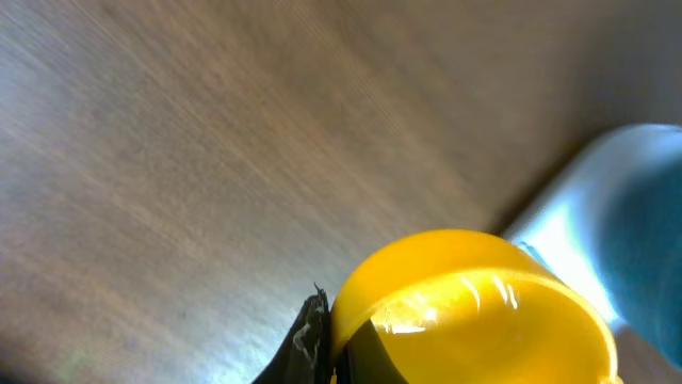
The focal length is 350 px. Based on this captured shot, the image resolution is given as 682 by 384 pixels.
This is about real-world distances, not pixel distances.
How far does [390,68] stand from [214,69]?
11.2cm

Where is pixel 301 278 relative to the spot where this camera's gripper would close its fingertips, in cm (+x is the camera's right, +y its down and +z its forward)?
(-2.9, 3.0, 15.8)

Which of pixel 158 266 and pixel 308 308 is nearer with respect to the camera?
pixel 308 308

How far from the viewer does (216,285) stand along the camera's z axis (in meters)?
0.238

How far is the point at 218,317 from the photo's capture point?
24.5 cm

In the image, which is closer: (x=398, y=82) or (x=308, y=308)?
(x=308, y=308)

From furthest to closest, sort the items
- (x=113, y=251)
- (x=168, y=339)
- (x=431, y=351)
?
1. (x=168, y=339)
2. (x=113, y=251)
3. (x=431, y=351)

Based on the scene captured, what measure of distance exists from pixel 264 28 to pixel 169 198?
0.395 feet

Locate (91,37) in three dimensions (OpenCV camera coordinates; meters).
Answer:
(-0.137, -0.084, 0.187)

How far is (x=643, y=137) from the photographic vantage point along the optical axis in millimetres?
260

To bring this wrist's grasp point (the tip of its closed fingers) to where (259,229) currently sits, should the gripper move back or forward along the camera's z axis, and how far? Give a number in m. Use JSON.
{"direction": "forward", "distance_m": 0.141}

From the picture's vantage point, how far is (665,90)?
0.293m

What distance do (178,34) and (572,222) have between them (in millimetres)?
308

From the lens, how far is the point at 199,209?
8.78 inches

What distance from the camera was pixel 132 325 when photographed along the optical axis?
23.1 cm

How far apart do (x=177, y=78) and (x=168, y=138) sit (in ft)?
0.117

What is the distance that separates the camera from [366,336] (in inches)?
2.75

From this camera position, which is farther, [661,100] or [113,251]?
[661,100]

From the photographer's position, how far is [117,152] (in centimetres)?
20.4

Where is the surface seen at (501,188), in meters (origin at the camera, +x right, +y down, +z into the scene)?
(0.128, -0.003, 0.276)

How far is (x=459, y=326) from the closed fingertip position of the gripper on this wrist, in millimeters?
40

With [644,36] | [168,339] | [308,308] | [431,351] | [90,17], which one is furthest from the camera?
[644,36]

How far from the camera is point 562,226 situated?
0.890 feet

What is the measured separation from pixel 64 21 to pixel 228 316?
0.661 feet

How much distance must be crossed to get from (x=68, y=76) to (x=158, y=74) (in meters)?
0.046

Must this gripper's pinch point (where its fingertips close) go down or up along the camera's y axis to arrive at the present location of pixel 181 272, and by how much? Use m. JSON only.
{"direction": "down", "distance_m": 0.020}

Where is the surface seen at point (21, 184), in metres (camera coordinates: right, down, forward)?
(-0.183, -0.005, 0.196)
